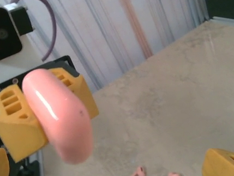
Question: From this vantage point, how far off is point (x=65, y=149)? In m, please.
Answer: 0.109 m or so.

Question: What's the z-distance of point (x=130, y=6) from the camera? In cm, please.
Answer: Around 74.2 cm.

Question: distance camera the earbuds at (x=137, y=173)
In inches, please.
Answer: Estimated at 16.8 in.

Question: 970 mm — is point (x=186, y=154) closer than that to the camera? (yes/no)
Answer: Yes.

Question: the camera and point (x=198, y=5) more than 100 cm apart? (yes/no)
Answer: No.

